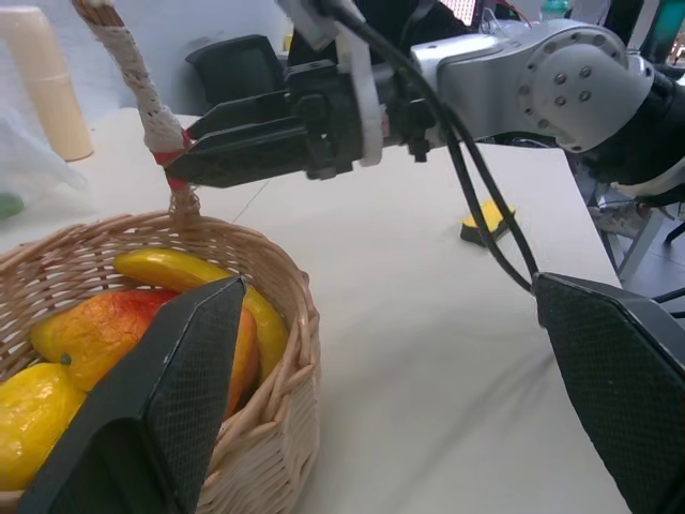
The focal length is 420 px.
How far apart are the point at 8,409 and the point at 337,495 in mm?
179

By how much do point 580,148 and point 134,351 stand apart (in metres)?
0.253

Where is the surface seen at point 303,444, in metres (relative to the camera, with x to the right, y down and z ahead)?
(-0.020, 0.095, 0.214)

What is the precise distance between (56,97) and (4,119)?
0.694ft

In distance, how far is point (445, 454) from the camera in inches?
9.90

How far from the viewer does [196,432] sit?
70 mm

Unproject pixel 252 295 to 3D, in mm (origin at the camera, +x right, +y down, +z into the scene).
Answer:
(-62, 25, 289)

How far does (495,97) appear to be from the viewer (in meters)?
0.216

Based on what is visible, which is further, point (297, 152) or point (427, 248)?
point (427, 248)

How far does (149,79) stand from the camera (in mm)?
212

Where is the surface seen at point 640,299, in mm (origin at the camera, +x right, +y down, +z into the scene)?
(52, 7, 72)

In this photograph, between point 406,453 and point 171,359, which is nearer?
point 171,359

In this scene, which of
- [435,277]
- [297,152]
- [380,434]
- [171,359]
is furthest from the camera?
[435,277]

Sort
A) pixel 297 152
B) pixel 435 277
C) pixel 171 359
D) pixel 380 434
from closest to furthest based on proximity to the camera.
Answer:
pixel 171 359
pixel 297 152
pixel 380 434
pixel 435 277

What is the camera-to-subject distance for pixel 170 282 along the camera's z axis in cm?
30.0

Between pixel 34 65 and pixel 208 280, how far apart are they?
533 millimetres

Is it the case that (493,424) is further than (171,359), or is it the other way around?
(493,424)

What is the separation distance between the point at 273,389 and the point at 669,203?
0.255 m

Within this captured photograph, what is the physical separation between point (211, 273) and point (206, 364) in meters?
0.233

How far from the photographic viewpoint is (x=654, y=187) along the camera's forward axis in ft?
0.800

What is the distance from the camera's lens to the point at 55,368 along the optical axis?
23.6 centimetres

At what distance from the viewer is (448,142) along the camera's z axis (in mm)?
207

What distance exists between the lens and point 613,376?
0.072 meters
